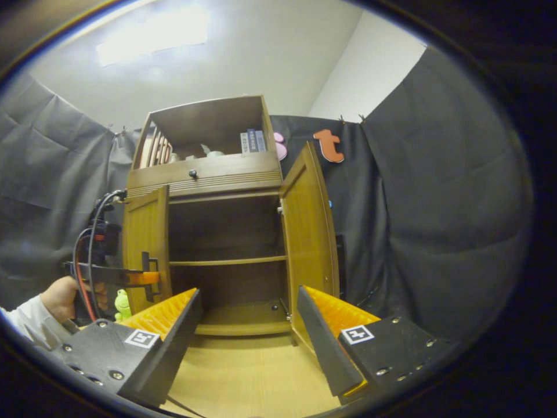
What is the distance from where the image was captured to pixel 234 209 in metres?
0.710

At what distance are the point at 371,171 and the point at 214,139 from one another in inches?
42.56

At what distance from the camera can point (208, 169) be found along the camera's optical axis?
593 millimetres

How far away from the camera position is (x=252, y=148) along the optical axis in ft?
2.896

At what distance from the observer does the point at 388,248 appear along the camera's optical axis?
3.451ft

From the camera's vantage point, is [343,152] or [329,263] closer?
[329,263]

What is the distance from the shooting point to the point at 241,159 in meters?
0.623

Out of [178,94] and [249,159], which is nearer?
[249,159]

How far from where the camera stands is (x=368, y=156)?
1.213 m

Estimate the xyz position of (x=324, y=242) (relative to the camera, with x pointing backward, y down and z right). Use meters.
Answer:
(-0.288, 0.060, 0.074)

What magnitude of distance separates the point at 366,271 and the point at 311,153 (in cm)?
101.6

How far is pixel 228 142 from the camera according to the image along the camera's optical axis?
3.540 feet

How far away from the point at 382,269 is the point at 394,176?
2.192 ft

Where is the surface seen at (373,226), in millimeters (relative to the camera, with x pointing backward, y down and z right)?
(-1084, 122, 621)

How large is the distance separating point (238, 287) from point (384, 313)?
1.045 m

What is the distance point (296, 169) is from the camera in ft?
1.275

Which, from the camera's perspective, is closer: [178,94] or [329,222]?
[329,222]

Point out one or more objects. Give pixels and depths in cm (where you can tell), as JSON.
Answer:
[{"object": "wooden shoe cabinet", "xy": [217, 174], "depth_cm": 59.0}, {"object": "pale wood floor", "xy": [246, 377]}, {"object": "drawer knob", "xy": [192, 173], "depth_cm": 56.1}]
